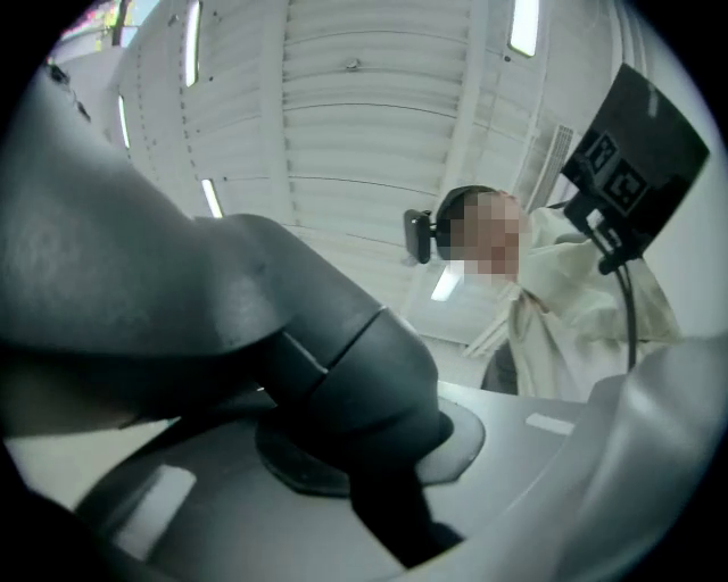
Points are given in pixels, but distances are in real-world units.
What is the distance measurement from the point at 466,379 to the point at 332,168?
3.452 m

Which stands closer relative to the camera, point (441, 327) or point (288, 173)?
point (288, 173)

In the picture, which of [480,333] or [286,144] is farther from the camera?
[480,333]

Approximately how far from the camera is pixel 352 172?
5.019 ft

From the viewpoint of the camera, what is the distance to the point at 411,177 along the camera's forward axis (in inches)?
56.40

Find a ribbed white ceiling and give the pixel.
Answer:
(365, 124)

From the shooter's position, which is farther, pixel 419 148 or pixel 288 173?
pixel 288 173

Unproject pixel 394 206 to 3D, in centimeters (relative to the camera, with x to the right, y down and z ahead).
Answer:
(33.5, -86.5, 167.6)

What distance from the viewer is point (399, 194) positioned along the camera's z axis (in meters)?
1.579

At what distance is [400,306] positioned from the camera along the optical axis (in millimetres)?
2717

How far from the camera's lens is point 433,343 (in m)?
2.851

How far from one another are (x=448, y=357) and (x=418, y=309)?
1.038m

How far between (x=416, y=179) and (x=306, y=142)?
1.171 meters

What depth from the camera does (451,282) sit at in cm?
173.6

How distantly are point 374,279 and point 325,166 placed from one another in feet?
5.143

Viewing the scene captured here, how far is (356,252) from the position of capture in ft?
7.318

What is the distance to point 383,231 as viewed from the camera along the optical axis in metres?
1.914

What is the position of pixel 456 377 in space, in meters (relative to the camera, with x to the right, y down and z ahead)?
(1.515, 1.433, 2.366)
